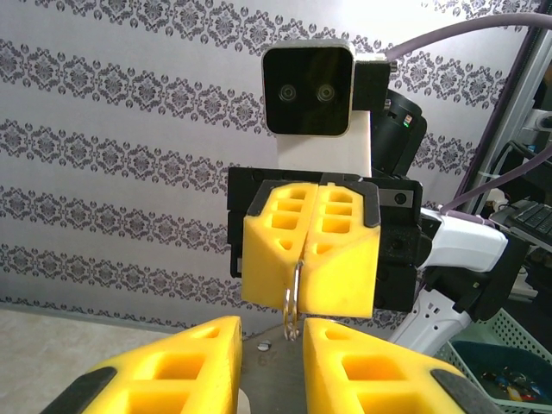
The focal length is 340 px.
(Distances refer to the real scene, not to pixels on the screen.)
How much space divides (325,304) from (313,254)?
1.6 cm

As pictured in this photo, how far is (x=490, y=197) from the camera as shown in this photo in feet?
2.385

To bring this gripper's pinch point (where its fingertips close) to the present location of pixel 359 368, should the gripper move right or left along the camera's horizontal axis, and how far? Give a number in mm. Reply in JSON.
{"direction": "right", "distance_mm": 19}

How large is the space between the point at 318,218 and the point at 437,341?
1.296 feet

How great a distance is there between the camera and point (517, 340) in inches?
33.44

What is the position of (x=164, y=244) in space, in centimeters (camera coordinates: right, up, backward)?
(-22.7, -7.4, -72.6)

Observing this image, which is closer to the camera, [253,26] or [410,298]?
[410,298]

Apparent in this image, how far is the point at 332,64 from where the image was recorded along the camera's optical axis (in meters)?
0.156

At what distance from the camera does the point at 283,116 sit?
173 millimetres

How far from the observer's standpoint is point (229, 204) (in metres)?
0.187

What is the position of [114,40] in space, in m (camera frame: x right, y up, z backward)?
(-0.269, 0.292, -0.578)

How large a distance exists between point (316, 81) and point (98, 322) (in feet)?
2.596

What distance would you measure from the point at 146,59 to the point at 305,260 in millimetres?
605

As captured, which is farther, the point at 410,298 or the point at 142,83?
the point at 142,83

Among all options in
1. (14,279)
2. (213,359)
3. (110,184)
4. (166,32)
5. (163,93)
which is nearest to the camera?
(213,359)

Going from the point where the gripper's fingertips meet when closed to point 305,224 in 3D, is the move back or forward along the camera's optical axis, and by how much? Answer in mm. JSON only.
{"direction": "forward", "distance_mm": 31}

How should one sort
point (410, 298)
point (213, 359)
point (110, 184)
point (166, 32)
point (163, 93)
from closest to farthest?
point (213, 359)
point (410, 298)
point (166, 32)
point (163, 93)
point (110, 184)

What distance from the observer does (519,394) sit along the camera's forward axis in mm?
730

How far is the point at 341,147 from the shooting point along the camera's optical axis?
0.176 m

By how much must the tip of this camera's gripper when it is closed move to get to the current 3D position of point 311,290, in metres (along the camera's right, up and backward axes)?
(0.012, 0.010, -0.010)

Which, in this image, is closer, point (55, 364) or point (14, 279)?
point (55, 364)

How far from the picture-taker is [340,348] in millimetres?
72

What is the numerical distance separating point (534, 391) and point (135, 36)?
1093 millimetres

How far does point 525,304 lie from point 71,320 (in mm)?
1420

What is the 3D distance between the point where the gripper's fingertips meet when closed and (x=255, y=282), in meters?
0.029

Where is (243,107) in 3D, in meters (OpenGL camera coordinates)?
(-0.049, 0.189, -0.626)

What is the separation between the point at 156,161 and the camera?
25.95 inches
